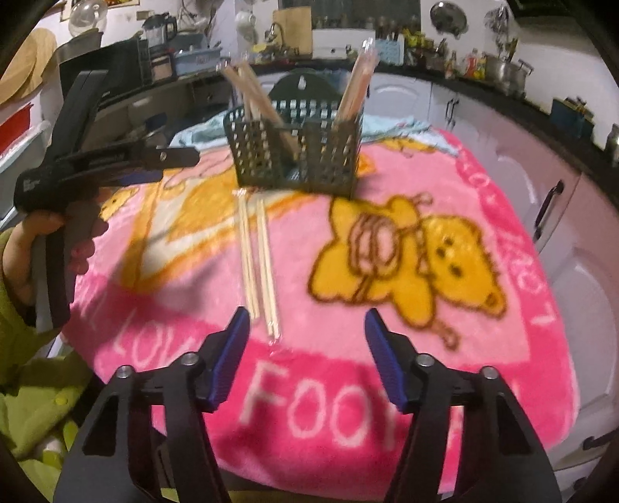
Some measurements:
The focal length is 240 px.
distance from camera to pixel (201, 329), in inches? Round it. 7 in from the camera.
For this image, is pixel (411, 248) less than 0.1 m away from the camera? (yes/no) No.
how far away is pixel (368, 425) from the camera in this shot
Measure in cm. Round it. Its depth is about 12 cm.
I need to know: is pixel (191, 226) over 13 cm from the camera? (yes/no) Yes.
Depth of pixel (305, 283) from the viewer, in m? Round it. Close to 0.21 m.
